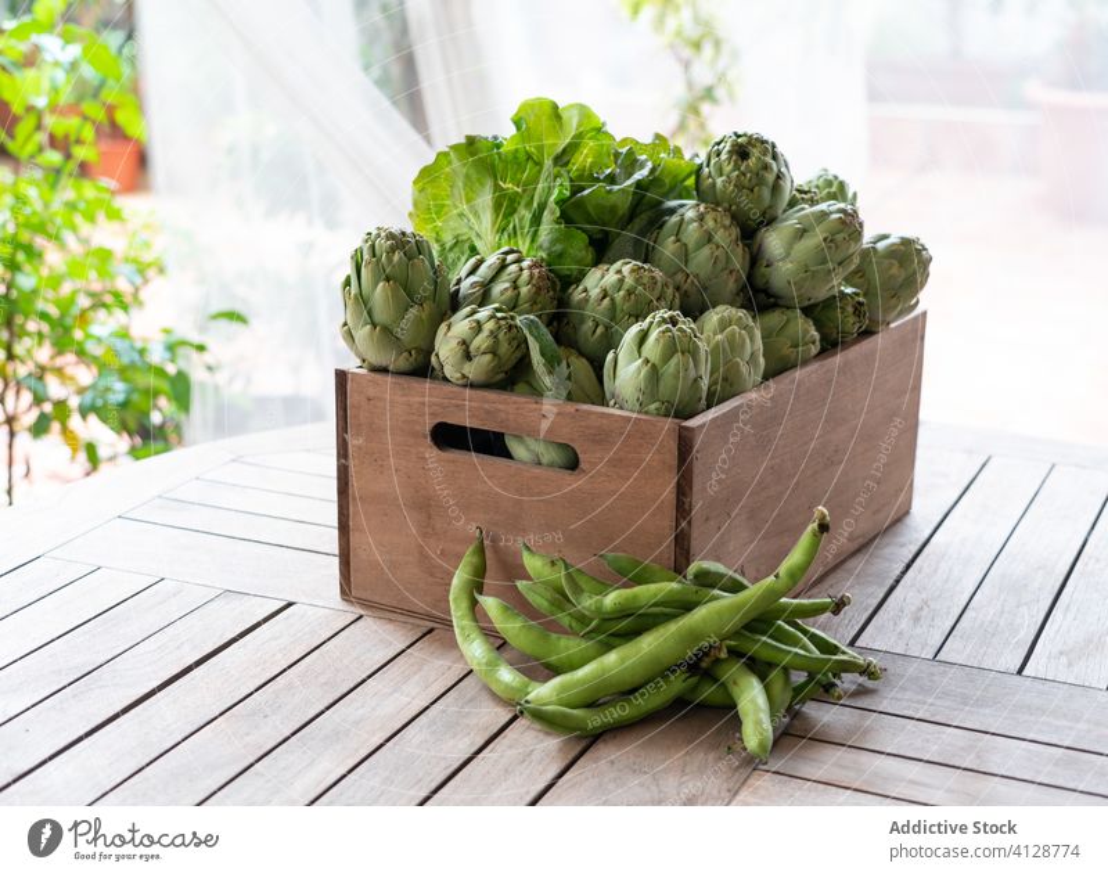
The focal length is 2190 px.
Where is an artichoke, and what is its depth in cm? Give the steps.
Location: (394, 301)
Endpoints: (391, 370), (396, 229)
Apparent span = sqrt((396 - 391)^2 + (370 - 229)^2) = 141 px
Physical span: about 9.7 cm
Depth = focal length * physical span / apparent span = 2190 * 9.7 / 141 = 150.7 cm
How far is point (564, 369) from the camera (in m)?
1.488
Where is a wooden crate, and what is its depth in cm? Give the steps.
Location: (622, 475)
Endpoints: (340, 509), (913, 438)
Apparent span = sqrt((913 - 340)^2 + (509 - 438)^2) = 577 px
Physical span: about 40.3 cm
Depth = focal length * physical span / apparent span = 2190 * 40.3 / 577 = 153.0 cm
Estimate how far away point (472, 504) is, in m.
1.518
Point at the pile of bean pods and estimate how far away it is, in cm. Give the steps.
Location: (658, 640)
Endpoints: (454, 632), (878, 669)
Apparent span = sqrt((878 - 454)^2 + (669 - 632)^2) = 426 px
Physical span: about 27.4 cm
Depth = focal length * physical span / apparent span = 2190 * 27.4 / 426 = 140.9 cm
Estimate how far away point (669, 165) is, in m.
1.609
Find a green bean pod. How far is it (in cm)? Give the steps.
Location: (683, 632)
Endpoints: (528, 701), (827, 529)
Apparent span = sqrt((827 - 528)^2 + (701 - 529)^2) = 345 px
Physical span: about 21.9 cm
Depth = focal length * physical span / apparent span = 2190 * 21.9 / 345 = 139.0 cm
